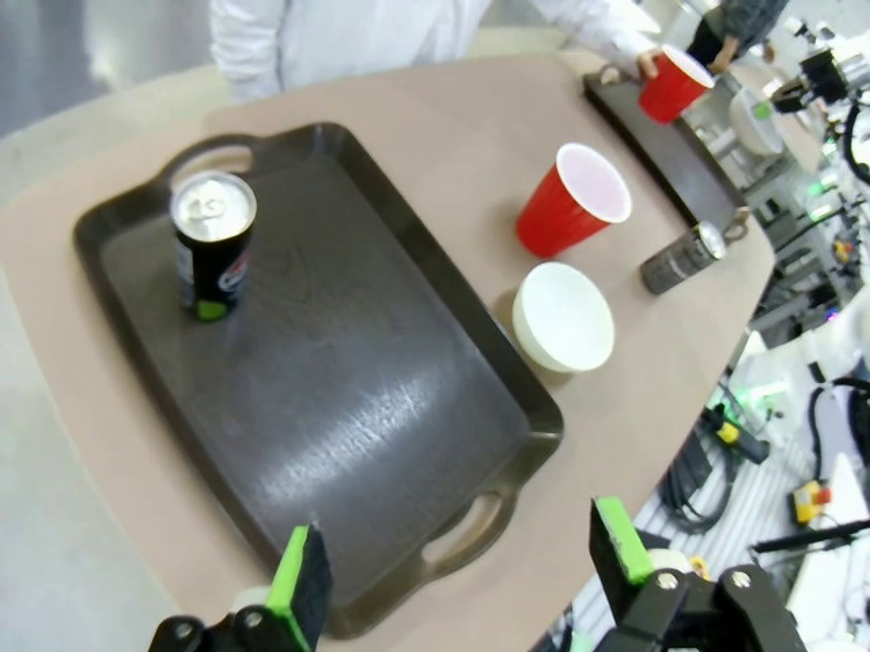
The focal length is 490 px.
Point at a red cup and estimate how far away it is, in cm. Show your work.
Location: (581, 197)
Opposite edges: (538, 186), (605, 226)
Apparent span = sqrt((605 - 538)**2 + (226 - 186)**2) = 78 px
Actual span ~ 8.1 cm
Depth = focal length * actual span / apparent span = 490 * 8.1 / 78 = 50.9 cm
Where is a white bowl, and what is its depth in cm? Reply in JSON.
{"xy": [563, 319], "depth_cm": 46.7}
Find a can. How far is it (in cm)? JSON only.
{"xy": [212, 207], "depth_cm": 27.7}
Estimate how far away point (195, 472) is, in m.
0.313
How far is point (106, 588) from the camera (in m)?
0.878
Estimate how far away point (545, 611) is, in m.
0.400
